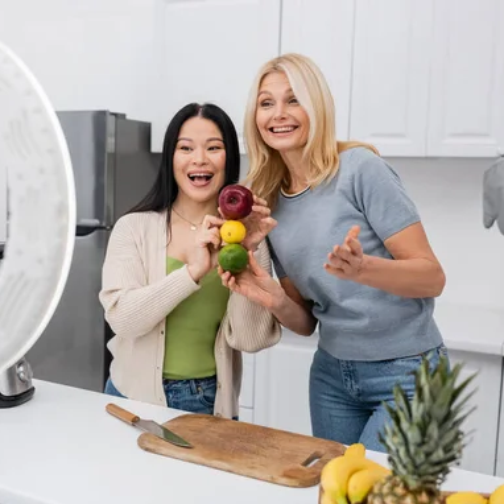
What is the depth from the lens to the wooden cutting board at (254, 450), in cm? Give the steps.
Edges: (138, 436), (320, 475)
True size parallel to the image plane ≈ 34.5 cm
Size in the image = √((320 − 138)² + (475 − 436)²) = 186 px
Focal length ≈ 740 px
Depth = focal length × true size / size in the image = 740 × 34.5 / 186 = 137.3 cm
